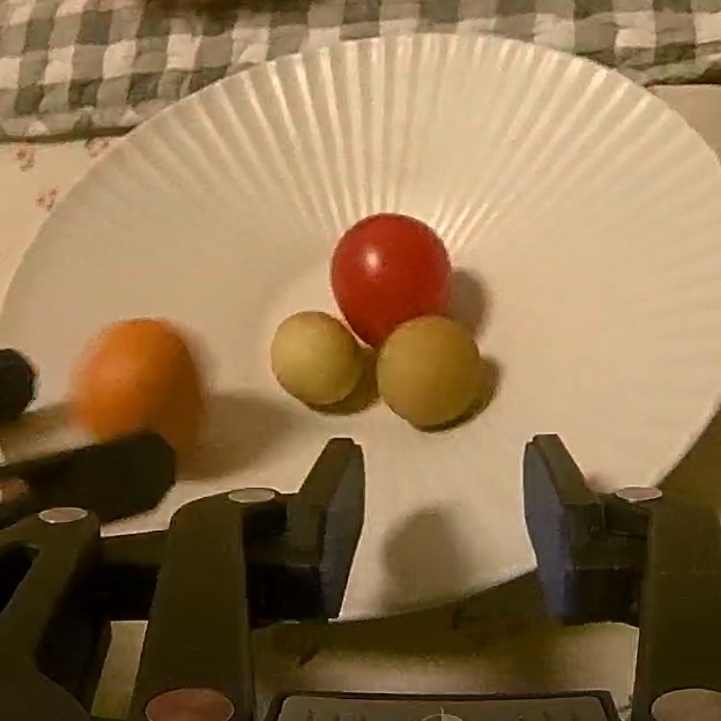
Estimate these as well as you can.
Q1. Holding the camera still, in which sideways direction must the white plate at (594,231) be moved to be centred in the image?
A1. left

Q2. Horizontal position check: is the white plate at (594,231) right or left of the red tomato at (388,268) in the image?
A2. right

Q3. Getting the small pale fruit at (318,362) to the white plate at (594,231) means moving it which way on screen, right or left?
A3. right

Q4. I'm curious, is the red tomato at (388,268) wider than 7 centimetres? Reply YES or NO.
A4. NO

